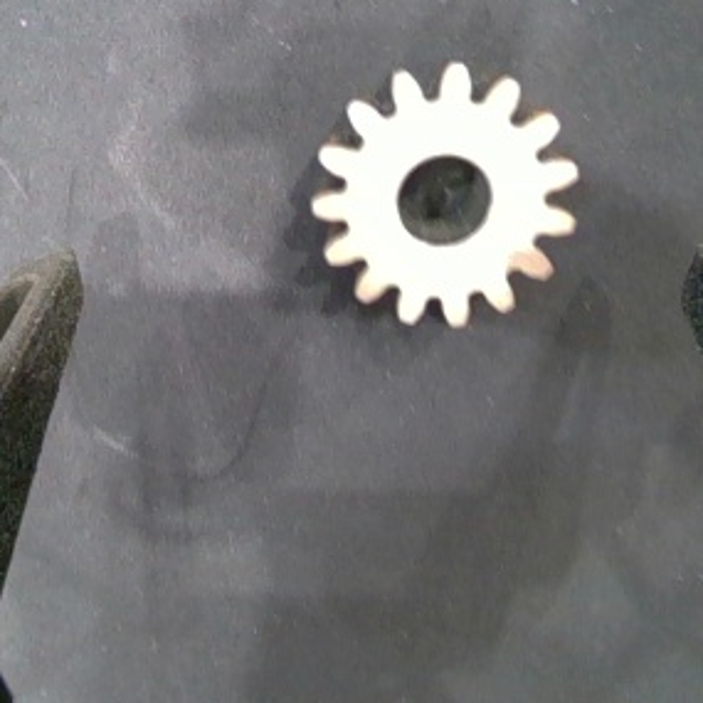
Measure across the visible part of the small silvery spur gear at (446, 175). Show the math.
Physical span ≈ 3.7 cm
Edge pixels: (434, 300), (457, 64)
Span in the image = √((457 - 434)² + (300 - 64)²) = 237 px
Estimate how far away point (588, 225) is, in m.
0.150
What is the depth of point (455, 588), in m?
0.179
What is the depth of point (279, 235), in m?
0.156
